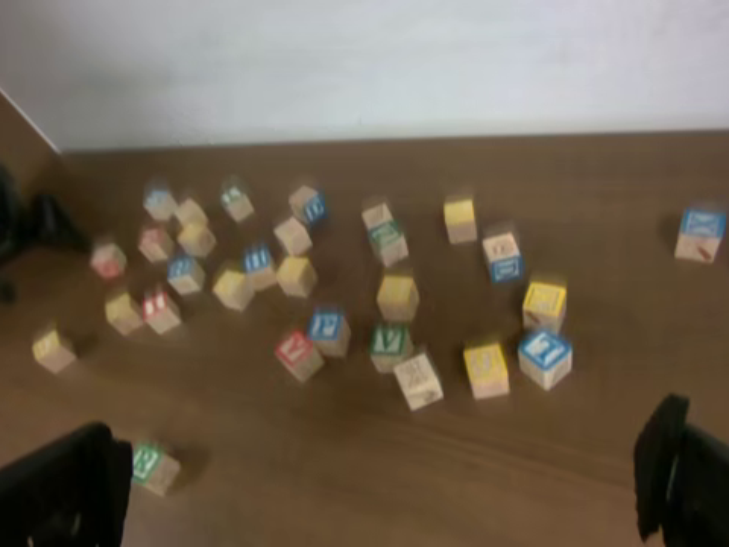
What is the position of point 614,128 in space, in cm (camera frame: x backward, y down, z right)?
(-59.3, -17.4, 30.0)

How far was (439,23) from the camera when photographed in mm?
563

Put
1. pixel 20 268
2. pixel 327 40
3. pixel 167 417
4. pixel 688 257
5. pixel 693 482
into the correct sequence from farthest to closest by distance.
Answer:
pixel 20 268, pixel 327 40, pixel 167 417, pixel 688 257, pixel 693 482

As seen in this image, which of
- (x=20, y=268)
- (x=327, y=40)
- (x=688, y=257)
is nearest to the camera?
(x=688, y=257)

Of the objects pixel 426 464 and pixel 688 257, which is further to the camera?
pixel 688 257

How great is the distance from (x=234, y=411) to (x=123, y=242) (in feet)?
1.288

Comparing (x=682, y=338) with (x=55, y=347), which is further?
(x=55, y=347)

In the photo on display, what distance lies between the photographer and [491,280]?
500 millimetres

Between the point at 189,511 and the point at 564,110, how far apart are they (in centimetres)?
58.9

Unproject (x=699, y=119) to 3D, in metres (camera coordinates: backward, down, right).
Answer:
(-0.550, -0.172, 0.374)

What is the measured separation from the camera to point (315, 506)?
1.304ft

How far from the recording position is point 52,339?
57.8 centimetres

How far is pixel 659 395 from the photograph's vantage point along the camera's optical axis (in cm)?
38.2

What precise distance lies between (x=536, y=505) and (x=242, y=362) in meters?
0.310

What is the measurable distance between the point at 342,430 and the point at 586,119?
46.2 centimetres

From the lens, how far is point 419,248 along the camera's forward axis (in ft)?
1.827

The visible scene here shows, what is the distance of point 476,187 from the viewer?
597 millimetres

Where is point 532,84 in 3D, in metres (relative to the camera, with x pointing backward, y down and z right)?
(-0.583, -0.224, 0.199)

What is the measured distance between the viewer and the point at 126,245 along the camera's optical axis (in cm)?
72.7

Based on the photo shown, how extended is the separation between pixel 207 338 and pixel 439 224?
11.65 inches

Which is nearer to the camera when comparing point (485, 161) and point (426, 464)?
point (426, 464)

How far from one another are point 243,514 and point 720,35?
24.75 inches

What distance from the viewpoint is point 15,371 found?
60.9 centimetres
